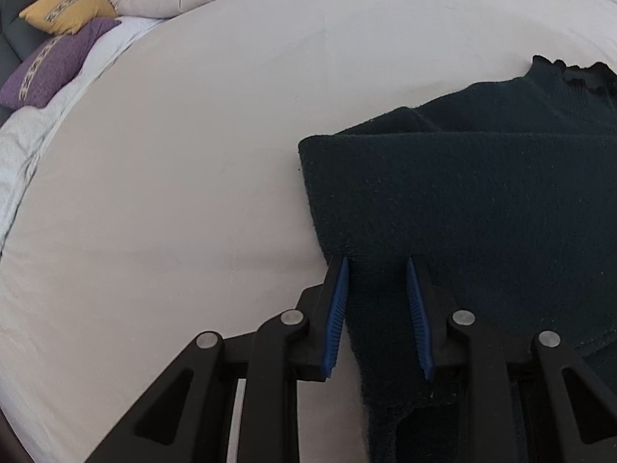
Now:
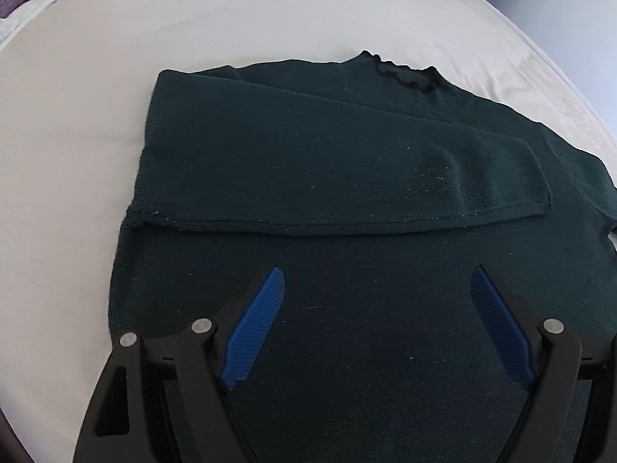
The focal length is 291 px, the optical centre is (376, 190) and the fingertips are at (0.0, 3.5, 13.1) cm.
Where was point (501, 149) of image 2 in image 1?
out of view
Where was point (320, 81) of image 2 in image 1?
[526, 108]
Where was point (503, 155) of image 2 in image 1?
out of view
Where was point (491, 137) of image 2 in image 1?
out of view
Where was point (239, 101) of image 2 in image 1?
[464, 166]
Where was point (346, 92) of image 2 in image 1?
[557, 118]
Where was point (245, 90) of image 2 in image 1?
[460, 148]
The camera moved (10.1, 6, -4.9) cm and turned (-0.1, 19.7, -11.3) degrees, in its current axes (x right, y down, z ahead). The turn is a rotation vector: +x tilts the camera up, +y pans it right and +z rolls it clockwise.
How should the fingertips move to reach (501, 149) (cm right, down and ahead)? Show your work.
Match in image 1: out of view, so can't triangulate
Estimated depth ≈ 26.6 cm
Right of the camera ≈ 12.3 cm
Down from the camera ≈ -4.0 cm
Offset = (right, down, depth) − fingertips = (12.3, -4.0, 26.6) − (0.0, 3.5, 13.1) = (12.3, -7.5, 13.5) cm
Would closing now pinch that exact spot? no
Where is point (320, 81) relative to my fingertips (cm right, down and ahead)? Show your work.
Match in image 1: (526, 108)
Lens distortion: too large to triangulate
Estimated depth ≈ 25.8 cm
Right of the camera ≈ -5.3 cm
Down from the camera ≈ -10.3 cm
Offset = (right, down, depth) − fingertips = (-5.3, -10.3, 25.8) − (0.0, 3.5, 13.1) = (-5.3, -13.8, 12.7) cm
Would closing now pinch that exact spot? no
